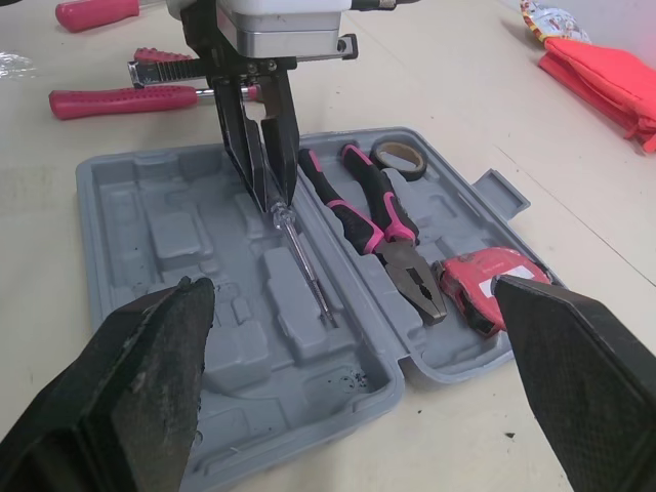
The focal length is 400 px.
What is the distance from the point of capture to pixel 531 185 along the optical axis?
13.86 inches

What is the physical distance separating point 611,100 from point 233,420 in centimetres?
55.1

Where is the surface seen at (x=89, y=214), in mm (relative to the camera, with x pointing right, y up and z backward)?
(-130, 16, -213)

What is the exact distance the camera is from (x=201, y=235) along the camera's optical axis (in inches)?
8.53

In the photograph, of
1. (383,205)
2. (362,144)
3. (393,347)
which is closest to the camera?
(393,347)

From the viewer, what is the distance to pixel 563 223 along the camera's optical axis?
12.65 inches

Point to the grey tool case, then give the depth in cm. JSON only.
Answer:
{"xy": [101, 205], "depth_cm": 23.1}

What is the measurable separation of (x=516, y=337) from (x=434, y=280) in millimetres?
149

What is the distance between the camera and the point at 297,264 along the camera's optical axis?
0.719ft

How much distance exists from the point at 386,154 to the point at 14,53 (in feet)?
1.08

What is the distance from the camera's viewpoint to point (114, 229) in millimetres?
223

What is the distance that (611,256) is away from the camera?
0.999 feet

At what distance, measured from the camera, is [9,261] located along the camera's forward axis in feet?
0.67

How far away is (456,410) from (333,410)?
0.06 metres

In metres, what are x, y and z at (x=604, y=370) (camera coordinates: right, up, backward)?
(0.042, -0.020, -0.062)

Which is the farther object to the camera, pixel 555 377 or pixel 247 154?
pixel 247 154

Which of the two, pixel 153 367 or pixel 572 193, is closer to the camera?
pixel 153 367

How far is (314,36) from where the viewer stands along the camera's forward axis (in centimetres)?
14.6
